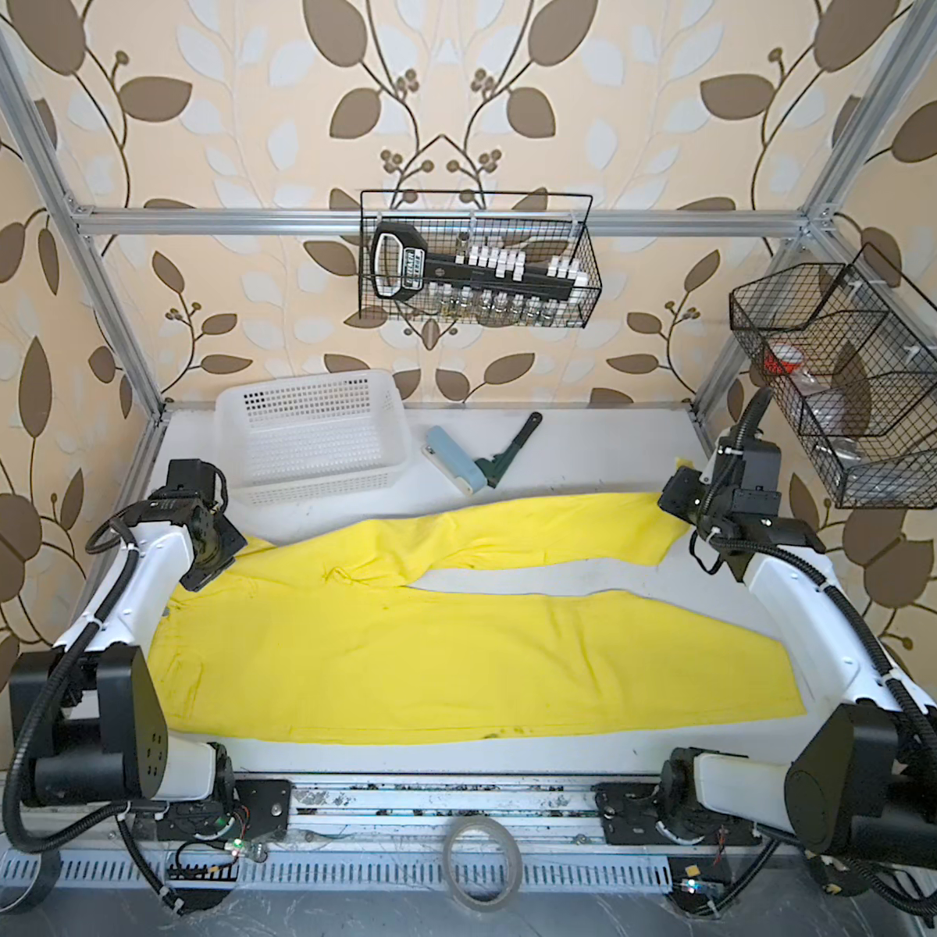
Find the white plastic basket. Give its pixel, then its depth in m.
(288, 436), 1.180 m
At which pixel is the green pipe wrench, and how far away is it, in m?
(495, 467), 1.115 m
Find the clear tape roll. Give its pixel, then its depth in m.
(505, 894), 0.667 m
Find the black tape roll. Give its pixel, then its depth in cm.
(48, 872), 71.9 cm
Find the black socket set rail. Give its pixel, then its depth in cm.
(402, 264), 86.5 cm
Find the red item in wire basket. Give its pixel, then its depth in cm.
(788, 358), 82.2 cm
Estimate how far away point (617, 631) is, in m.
0.918
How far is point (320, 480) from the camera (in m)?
1.012
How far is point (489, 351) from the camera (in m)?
1.156
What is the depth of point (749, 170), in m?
0.888
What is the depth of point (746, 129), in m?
0.838
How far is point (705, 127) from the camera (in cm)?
83.9
